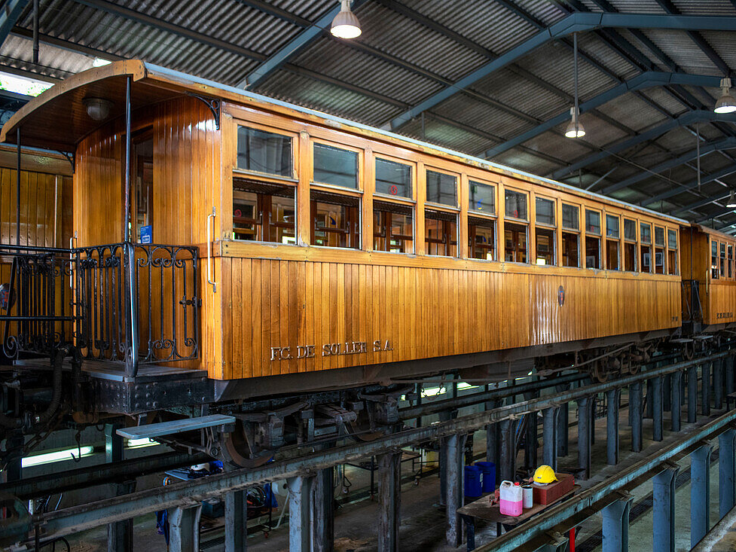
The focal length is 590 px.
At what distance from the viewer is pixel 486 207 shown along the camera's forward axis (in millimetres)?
6832

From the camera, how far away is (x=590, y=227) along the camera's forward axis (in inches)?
349

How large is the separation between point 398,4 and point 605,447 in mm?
10070

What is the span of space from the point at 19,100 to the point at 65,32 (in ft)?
6.71

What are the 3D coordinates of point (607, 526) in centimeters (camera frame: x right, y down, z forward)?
(131, 137, 316)

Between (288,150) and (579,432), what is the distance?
710 centimetres

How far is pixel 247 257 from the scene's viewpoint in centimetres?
451

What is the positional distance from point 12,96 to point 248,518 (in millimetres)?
8228

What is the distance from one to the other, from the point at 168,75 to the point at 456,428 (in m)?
4.80

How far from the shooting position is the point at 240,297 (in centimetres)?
448

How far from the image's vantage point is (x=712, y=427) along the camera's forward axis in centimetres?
434

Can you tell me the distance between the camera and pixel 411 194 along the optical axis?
5825mm

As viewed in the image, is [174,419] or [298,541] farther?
[174,419]

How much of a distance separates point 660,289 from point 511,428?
526 cm

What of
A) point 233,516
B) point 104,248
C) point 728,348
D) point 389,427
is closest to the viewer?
point 104,248

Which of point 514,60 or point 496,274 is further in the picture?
point 514,60

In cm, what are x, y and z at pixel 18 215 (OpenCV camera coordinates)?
(-318, -55, 543)

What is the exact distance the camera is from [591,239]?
9139 millimetres

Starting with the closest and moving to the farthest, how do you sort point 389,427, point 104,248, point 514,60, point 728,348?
point 104,248, point 389,427, point 514,60, point 728,348

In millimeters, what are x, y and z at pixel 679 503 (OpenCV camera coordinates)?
(5249, 3839, 9727)

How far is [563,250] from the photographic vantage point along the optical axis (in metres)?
8.94

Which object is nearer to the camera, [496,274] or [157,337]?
[157,337]

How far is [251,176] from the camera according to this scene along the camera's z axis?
4569 mm
